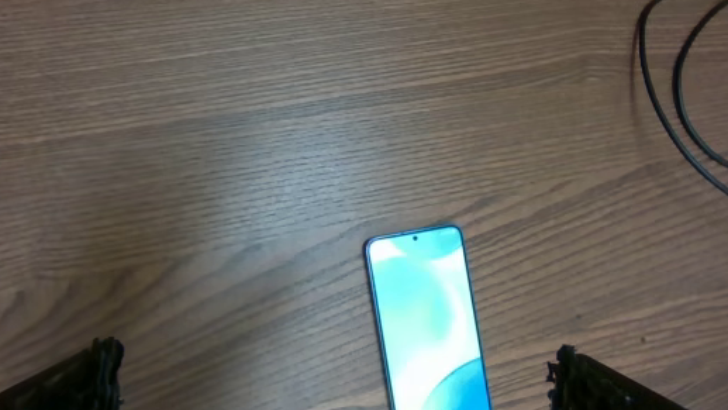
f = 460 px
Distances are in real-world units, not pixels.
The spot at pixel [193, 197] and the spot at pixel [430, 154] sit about 17 cm from each other.
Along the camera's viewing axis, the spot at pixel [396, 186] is 33 cm out.
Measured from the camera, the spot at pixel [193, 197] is 29 cm away.
